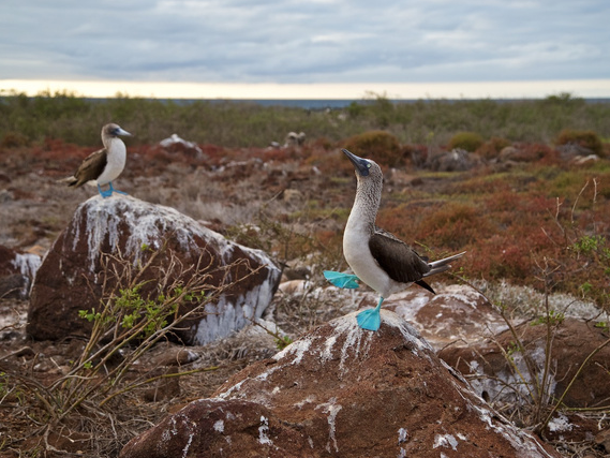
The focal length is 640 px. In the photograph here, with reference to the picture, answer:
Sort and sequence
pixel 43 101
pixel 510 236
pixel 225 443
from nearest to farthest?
pixel 225 443
pixel 510 236
pixel 43 101

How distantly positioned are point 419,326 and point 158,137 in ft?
68.0

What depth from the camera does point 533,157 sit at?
17.8m

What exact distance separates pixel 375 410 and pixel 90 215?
365 centimetres

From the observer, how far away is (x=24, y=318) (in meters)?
6.05

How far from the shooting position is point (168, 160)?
62.0 ft

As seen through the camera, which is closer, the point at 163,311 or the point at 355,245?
the point at 355,245

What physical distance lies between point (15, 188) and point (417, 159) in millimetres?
10816

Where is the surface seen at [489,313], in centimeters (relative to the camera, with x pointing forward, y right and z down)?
(513, 149, 68)

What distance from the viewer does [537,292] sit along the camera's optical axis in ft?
20.7

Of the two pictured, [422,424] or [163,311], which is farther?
[163,311]

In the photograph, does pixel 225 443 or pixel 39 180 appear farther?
pixel 39 180

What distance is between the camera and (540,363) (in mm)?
4255

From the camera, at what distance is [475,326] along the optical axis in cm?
493

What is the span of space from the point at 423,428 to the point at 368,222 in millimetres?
937

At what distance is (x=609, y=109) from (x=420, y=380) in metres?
35.5

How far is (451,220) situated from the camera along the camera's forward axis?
31.1 feet

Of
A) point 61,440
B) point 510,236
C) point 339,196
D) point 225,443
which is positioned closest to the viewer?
point 225,443

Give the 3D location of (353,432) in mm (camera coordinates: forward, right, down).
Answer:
(2525, 192, 809)

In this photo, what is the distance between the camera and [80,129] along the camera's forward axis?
23.9m

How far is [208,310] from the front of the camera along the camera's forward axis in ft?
17.5

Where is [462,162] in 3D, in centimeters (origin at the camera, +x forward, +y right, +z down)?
(1799, 445, -188)

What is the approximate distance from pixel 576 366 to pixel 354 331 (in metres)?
2.02
